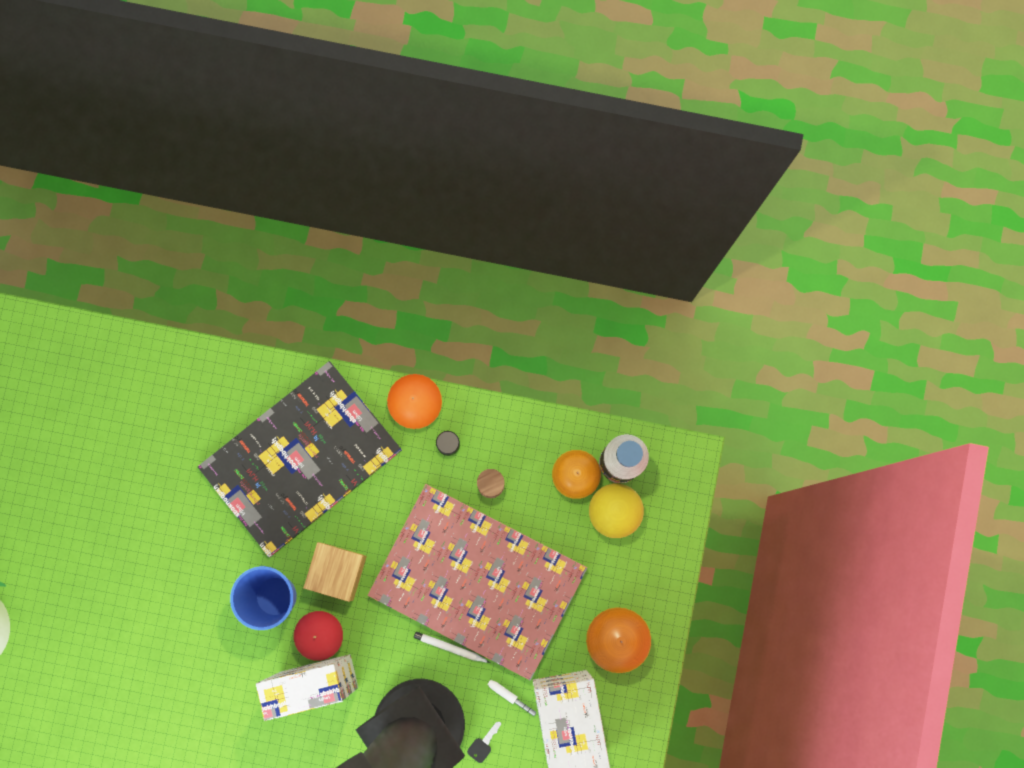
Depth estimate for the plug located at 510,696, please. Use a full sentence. The z-distance from the camera to the plug located at 510,696 is 1.86 m.
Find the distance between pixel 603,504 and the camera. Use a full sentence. In camera coordinates, pixel 603,504 has a depth of 1.84 m.
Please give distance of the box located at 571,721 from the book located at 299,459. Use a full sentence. The real-world distance between the box located at 571,721 and the book located at 299,459 is approximately 0.47 m.
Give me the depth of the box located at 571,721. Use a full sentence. Relative to the camera, the box located at 571,721 sits at a depth of 1.72 m.
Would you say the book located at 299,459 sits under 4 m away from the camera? yes
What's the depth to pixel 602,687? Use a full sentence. The camera is separated from pixel 602,687 by 1.88 m.
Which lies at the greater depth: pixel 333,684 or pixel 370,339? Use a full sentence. As for pixel 333,684 and pixel 370,339, the farther away is pixel 370,339.
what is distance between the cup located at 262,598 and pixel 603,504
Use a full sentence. The cup located at 262,598 and pixel 603,504 are 0.44 m apart.
